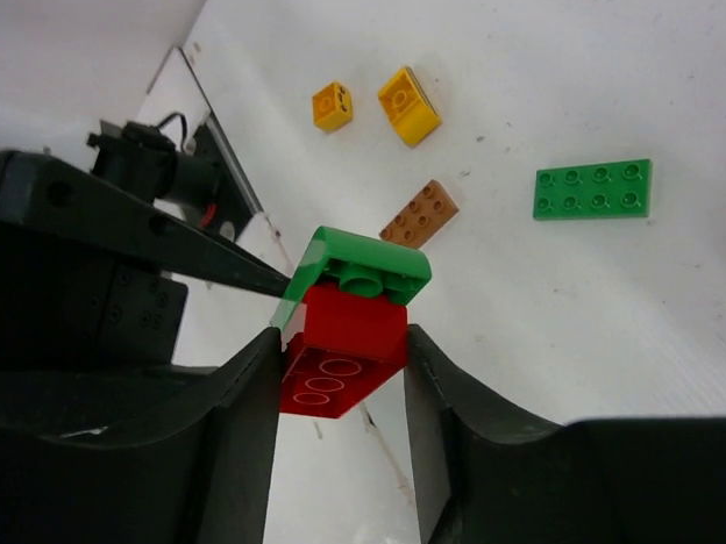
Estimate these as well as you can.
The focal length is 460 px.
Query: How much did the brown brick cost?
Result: The photo can't show what the brown brick cost.
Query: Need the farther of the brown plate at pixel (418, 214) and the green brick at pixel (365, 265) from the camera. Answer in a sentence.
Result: Of the two, the brown plate at pixel (418, 214) and the green brick at pixel (365, 265), the farther is the brown plate.
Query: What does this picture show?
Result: A black gripper holds a red toy brick joined to a green one above a white surface with yellow, brown and green pieces scattered on it.
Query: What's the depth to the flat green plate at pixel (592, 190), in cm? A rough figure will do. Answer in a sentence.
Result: The flat green plate at pixel (592, 190) has a depth from the camera of 27 cm.
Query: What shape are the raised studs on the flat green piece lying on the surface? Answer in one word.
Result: Round
